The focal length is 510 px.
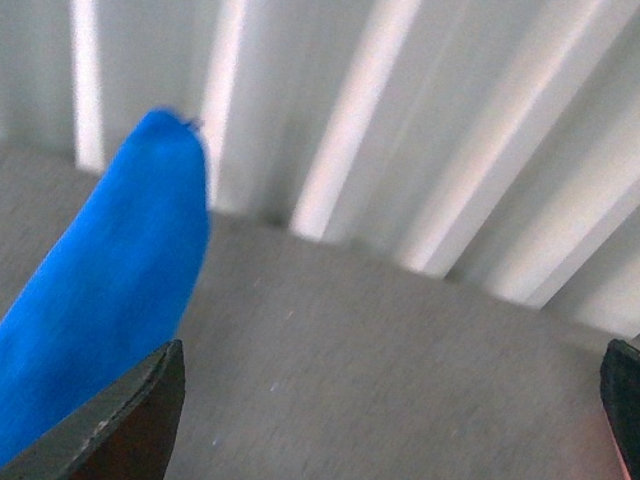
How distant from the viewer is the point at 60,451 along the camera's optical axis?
0.07 m

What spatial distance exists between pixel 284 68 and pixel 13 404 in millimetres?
392

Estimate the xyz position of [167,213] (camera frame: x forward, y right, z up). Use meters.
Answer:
(0.409, -0.120, 0.021)

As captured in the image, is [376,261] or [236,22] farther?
[376,261]

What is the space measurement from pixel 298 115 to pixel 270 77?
0.202 ft

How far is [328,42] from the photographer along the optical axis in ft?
1.71

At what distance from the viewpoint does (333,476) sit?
1.476 ft

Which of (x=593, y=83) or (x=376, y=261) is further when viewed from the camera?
(x=376, y=261)

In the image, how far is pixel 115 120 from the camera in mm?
592

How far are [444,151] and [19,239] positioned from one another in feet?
1.54

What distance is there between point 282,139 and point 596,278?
18.41 inches

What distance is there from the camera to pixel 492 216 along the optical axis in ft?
2.10

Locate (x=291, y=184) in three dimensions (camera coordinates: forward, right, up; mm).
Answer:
(651, -36, 70)

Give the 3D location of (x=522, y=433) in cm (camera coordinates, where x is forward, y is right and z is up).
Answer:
(54.6, 22.4, -21.4)

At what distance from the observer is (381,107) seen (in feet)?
1.73

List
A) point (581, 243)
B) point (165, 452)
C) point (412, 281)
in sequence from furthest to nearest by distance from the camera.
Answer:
point (412, 281) > point (581, 243) > point (165, 452)

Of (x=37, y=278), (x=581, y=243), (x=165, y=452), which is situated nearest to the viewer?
(x=165, y=452)

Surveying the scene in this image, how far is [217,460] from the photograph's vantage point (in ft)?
1.41

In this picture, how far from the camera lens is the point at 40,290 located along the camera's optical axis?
0.34 metres

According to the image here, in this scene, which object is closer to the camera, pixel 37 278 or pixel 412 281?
pixel 37 278

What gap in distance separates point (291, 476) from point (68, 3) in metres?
0.51

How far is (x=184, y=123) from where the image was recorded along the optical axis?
0.48m

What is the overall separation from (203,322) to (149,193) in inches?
6.72
